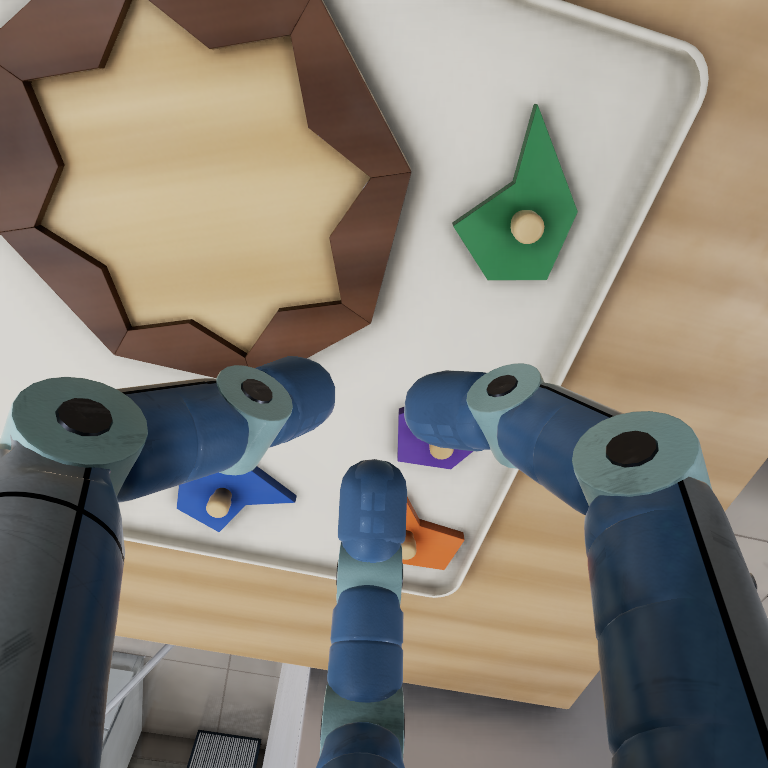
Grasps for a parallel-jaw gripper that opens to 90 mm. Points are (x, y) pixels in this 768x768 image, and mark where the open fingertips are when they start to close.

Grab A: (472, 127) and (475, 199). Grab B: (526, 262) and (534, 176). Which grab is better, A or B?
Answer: B

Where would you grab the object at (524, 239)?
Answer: [[493, 245], [555, 196]]

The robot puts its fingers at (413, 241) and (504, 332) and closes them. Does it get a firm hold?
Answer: No

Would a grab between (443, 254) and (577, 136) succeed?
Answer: Yes

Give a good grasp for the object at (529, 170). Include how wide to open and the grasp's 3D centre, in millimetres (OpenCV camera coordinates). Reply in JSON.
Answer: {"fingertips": [[467, 282], [580, 156]], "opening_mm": 82, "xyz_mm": [72, -85, 274]}

